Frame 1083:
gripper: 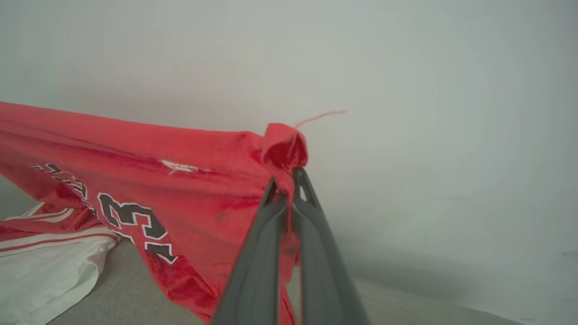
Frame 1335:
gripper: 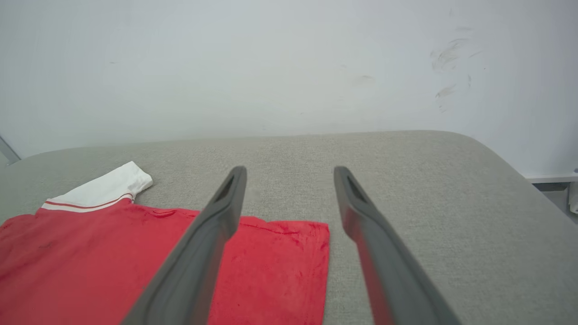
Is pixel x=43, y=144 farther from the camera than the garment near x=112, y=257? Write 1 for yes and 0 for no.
1
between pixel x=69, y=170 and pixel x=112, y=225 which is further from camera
Pixel x=69, y=170, by depth.
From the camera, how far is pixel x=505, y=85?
Depth: 53.0 centimeters.
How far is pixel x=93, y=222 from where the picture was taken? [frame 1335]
29.5 centimeters or so.
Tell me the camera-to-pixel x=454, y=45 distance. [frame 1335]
The camera is 49.1 centimeters from pixel x=454, y=45.
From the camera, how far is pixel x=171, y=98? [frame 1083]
Depth: 28.3 centimeters.
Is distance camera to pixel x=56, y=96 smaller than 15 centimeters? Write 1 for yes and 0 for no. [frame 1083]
0
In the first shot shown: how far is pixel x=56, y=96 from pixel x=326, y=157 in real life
Best guess: 42.2 centimeters.
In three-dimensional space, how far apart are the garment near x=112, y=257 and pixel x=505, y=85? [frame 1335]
About 85.3 centimeters, straight-line.
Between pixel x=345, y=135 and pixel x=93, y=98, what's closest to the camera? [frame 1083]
Pretty sure it's pixel x=345, y=135.
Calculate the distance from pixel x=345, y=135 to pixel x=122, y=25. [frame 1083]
Looks like 27.9 centimeters.
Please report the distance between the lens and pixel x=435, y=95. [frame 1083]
Somewhere near 21.6 centimeters.
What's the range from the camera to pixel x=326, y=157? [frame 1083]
Pixel x=326, y=157 sits about 29.0 centimeters away.
